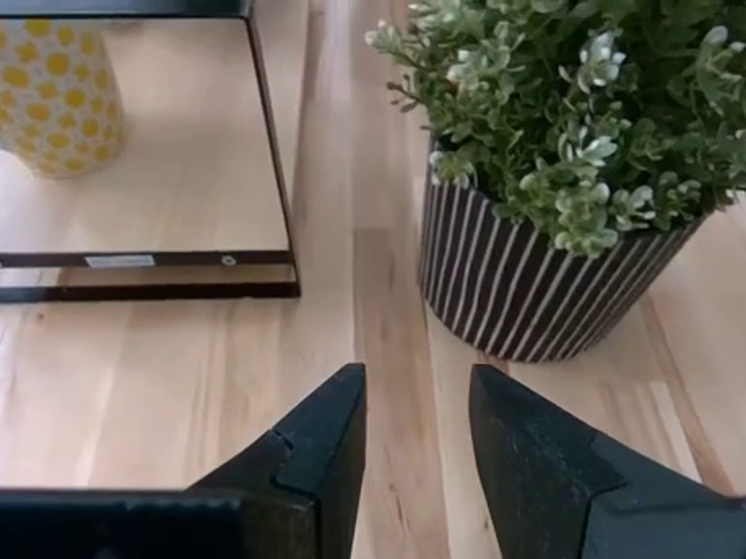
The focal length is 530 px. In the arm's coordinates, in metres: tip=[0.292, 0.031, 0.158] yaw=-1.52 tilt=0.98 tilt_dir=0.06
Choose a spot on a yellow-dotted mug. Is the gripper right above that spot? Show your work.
Yellow-dotted mug: pixel (25, 67)
Where the gripper would land: (406, 550)
Error right in the picture ≈ -0.185 m
Error up in the picture ≈ 0.195 m
Picture right, in the arm's axes = (cos(yaw), sin(yaw)) = (cos(-1.52), sin(-1.52)) = (0.051, -0.999)
Picture up, in the arm's axes = (-sin(yaw), cos(yaw)) = (0.999, 0.051)
Move = error right × picture right + error up × picture up = -0.185 × (0.051, -0.999) + 0.195 × (0.999, 0.051) = (0.185, 0.195) m
Target = tip + move = (0.292, 0.031) + (0.185, 0.195) = (0.477, 0.226) m
Length of the move = √(0.185² + 0.195²) = 0.269 m
Lined up (within 0.02 m)? 0.269 ≥ 0.02, so no
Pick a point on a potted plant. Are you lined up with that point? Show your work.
Potted plant: pixel (613, 106)
Where the gripper would land: (406, 550)
Error right in the picture ≈ 0.067 m
Error up in the picture ≈ 0.101 m
Picture right, in the arm's axes = (cos(yaw), sin(yaw)) = (cos(-1.52), sin(-1.52)) = (0.051, -0.999)
Picture up, in the arm's axes = (-sin(yaw), cos(yaw)) = (0.999, 0.051)
Move = error right × picture right + error up × picture up = 0.067 × (0.051, -0.999) + 0.101 × (0.999, 0.051) = (0.104, -0.062) m
Target = tip + move = (0.292, 0.031) + (0.104, -0.062) = (0.396, -0.031) m
Length of the move = √(0.104² + (-0.062)²) = 0.121 m
Lined up (within 0.02 m)? 0.121 ≥ 0.02, so no
